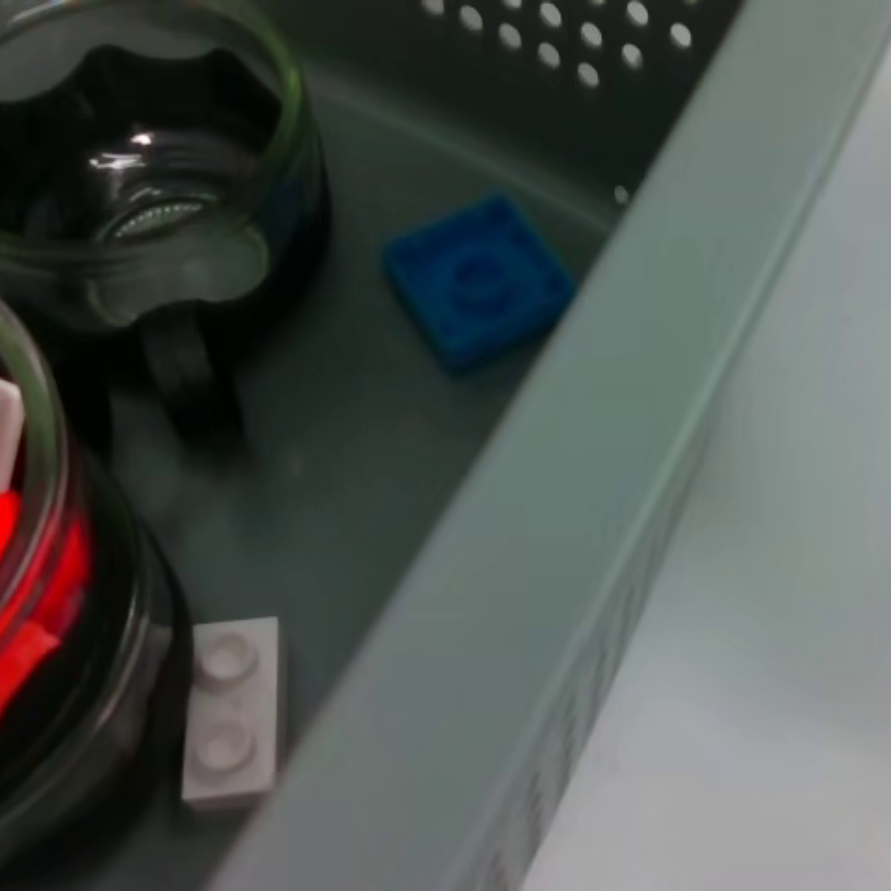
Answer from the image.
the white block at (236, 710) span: 3cm
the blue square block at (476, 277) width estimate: 3cm
